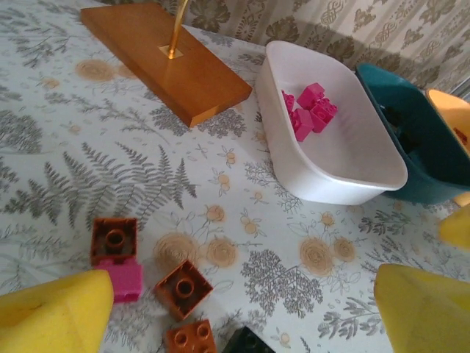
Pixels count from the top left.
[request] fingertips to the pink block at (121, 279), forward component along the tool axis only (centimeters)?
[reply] 7.3 centimeters
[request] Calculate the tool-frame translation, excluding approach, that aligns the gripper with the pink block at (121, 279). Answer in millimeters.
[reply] 80 millimeters to the left and 74 millimeters down
